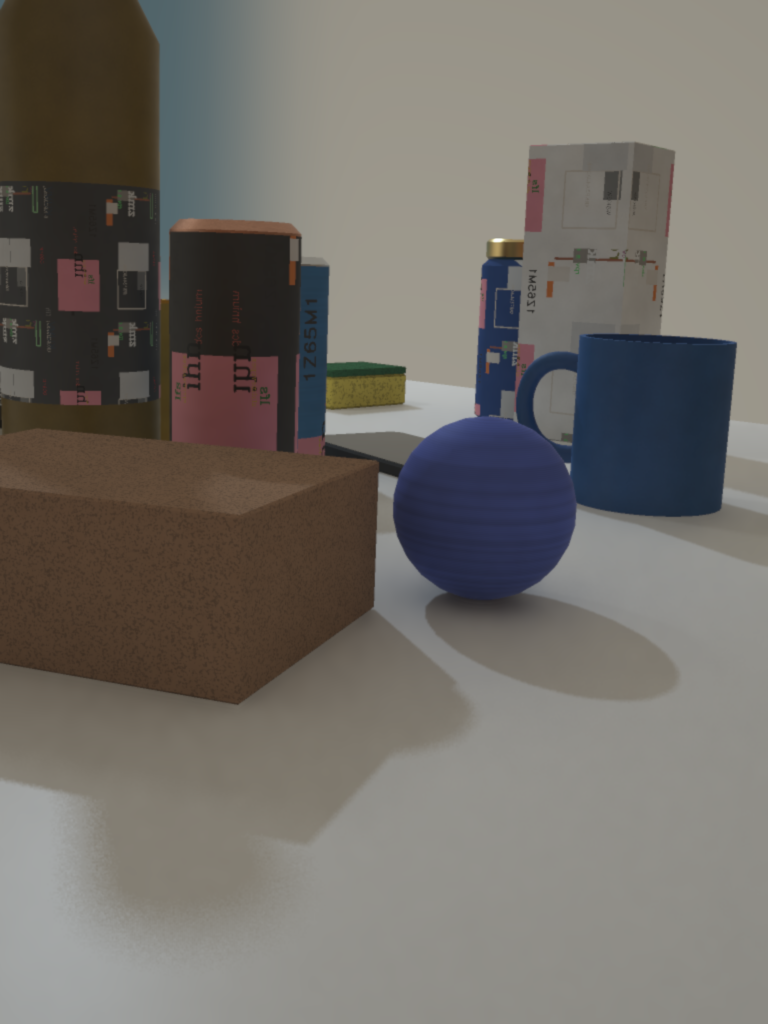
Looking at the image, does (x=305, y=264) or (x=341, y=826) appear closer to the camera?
(x=341, y=826)

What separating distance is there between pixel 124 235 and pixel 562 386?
34.4 cm

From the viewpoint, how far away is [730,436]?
0.906 meters

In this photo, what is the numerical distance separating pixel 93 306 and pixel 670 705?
407 mm

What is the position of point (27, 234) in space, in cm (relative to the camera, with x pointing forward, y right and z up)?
(61.6, -18.6, 14.5)

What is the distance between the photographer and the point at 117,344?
2.081 ft

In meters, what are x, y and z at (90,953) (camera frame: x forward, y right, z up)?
(0.206, -0.051, -0.077)

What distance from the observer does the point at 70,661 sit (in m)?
0.339

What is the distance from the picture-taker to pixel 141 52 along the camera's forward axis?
2.025 feet

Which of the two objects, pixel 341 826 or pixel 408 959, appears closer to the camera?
pixel 408 959

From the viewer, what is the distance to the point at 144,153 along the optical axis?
62.9cm

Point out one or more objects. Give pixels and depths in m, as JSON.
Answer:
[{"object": "box", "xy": [589, 257], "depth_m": 0.811}, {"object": "can", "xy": [234, 333], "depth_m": 0.459}]

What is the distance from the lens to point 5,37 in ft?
1.975

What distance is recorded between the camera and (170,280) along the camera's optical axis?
0.472 m

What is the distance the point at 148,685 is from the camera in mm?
331

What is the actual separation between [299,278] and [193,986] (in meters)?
0.330

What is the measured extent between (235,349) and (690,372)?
0.791ft

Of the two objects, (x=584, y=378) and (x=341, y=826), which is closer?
(x=341, y=826)
